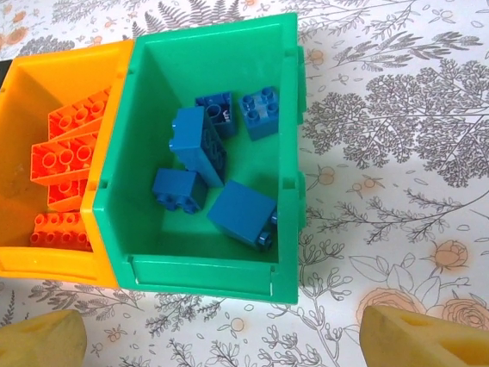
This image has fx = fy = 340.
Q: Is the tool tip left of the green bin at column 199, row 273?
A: nope
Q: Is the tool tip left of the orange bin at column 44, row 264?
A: nope
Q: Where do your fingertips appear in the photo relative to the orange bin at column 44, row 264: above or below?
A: below
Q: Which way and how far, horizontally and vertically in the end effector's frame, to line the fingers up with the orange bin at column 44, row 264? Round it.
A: left: 0.13 meters / down: 0.08 meters
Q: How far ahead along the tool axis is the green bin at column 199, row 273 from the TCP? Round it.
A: ~0.10 meters
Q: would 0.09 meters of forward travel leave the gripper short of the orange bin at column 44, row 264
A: yep
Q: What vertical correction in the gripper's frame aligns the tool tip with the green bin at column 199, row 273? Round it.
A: down: 0.06 meters
